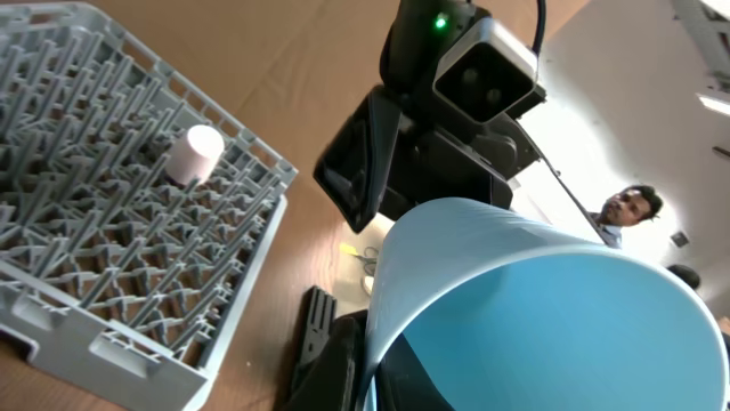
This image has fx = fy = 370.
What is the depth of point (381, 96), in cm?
20.0
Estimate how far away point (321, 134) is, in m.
0.94
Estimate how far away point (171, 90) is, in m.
0.71
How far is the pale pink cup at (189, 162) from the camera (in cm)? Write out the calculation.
Real span ~ 10.7 cm
Endpoints: (177, 185), (209, 126)
Span in pixels = sqrt((209 - 177)**2 + (185 - 126)**2) = 67 px
Distance = focal length * real span / span in pixels = 370 * 10.7 / 67 = 59.1 cm
